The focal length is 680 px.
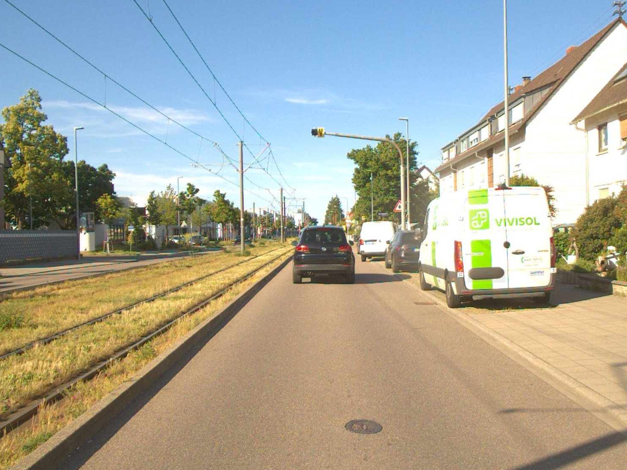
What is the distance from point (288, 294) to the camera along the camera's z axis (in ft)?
53.9

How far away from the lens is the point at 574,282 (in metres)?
17.3

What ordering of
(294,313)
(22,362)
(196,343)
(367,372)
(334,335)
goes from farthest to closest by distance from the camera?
(294,313) → (334,335) → (196,343) → (22,362) → (367,372)

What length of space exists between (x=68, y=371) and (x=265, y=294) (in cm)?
899

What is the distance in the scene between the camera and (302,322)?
11.5 metres

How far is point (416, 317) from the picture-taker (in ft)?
40.2

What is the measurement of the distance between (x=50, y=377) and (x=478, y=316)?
24.2ft

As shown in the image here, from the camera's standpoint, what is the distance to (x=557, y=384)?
698 centimetres

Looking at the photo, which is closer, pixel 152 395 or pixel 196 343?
pixel 152 395

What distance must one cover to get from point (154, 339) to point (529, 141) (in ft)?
108

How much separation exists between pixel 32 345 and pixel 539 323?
7660 mm

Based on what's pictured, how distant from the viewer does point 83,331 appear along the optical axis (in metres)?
10.8

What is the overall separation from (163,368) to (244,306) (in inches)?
264

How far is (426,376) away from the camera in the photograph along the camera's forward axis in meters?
7.31

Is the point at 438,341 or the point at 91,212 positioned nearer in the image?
the point at 438,341

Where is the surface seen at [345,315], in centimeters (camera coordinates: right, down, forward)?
(59, 141, 1233)

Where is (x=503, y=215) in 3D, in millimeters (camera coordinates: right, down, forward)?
(3604, -348, 12752)

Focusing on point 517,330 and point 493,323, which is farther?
point 493,323

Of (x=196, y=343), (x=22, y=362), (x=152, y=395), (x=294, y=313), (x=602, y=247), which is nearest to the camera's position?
(x=152, y=395)

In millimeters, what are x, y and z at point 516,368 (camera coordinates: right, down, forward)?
(2331, 1463, 7718)

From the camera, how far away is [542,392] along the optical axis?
6632 mm

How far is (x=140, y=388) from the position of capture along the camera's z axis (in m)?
6.41

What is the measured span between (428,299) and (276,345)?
269 inches
